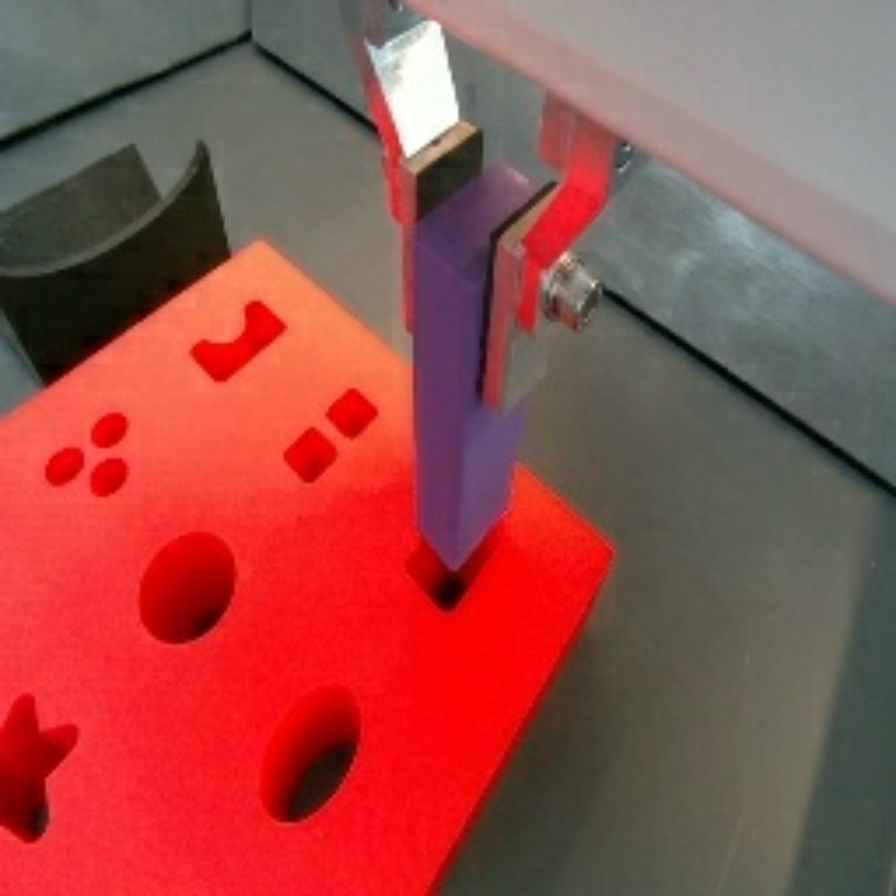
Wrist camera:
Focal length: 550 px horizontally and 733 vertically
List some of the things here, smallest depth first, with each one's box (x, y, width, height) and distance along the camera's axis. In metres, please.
red shape sorter block: [0, 245, 612, 651], 0.192 m
black curved part: [0, 144, 231, 238], 0.281 m

